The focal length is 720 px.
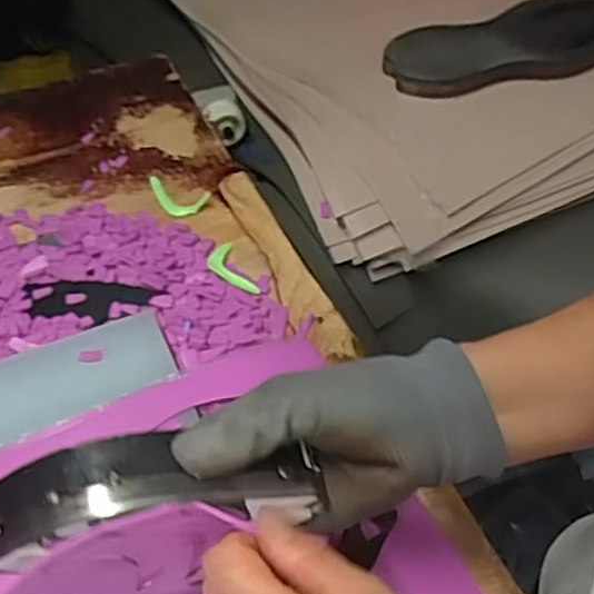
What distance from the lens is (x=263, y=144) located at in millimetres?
794

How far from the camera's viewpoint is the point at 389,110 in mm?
751

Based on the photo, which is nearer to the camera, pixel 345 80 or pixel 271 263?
pixel 271 263

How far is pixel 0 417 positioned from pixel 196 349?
0.445 ft

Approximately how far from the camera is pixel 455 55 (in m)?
0.782

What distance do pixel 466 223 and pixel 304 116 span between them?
0.195m

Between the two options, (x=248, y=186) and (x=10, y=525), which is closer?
(x=10, y=525)

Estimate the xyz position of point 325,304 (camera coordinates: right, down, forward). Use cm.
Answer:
(2.2, 0.7, 54.3)

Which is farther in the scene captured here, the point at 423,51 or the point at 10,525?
the point at 423,51

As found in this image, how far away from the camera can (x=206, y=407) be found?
18.34 inches

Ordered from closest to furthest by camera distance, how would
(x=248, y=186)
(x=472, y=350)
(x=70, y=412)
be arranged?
1. (x=472, y=350)
2. (x=70, y=412)
3. (x=248, y=186)

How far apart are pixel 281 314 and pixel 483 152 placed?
0.306m

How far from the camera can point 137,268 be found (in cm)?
57.9

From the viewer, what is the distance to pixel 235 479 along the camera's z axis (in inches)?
11.50

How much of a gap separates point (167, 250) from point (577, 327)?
13.98 inches

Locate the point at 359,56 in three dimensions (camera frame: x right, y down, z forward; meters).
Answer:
(0.068, -0.244, 0.782)

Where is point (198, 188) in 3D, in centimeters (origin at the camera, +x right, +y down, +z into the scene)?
(-8.4, -9.1, 65.5)

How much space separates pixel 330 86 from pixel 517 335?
1.600 feet

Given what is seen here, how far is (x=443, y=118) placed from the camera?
2.469 feet

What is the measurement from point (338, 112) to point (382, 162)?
0.226 feet

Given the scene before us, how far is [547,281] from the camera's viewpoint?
893mm

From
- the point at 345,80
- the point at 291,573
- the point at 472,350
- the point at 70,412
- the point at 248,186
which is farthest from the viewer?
the point at 345,80

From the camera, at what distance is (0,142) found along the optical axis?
0.704 m
